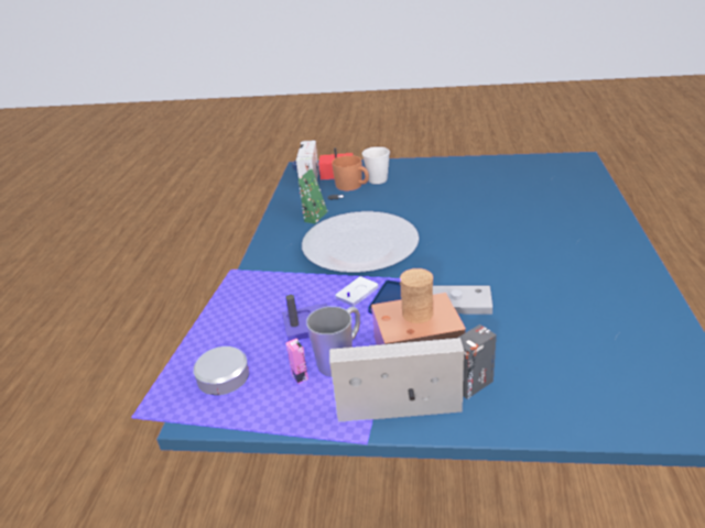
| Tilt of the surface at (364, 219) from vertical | 75° |
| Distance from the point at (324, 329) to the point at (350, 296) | 15.7 centimeters |
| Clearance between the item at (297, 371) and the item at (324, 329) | 1.7 centimeters |
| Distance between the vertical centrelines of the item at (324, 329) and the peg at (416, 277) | 14.3 centimeters |
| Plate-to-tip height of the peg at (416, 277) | 7.0 centimeters |
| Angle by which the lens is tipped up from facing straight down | 57° |
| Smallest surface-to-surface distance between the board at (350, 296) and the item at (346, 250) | 1.1 centimeters |
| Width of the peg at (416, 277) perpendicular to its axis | 5.0 centimeters |
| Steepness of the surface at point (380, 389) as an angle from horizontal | 90° |
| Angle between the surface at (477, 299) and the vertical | 90° |
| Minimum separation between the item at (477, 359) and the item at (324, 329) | 15.7 centimeters |
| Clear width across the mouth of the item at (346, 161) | 7.1 centimeters |
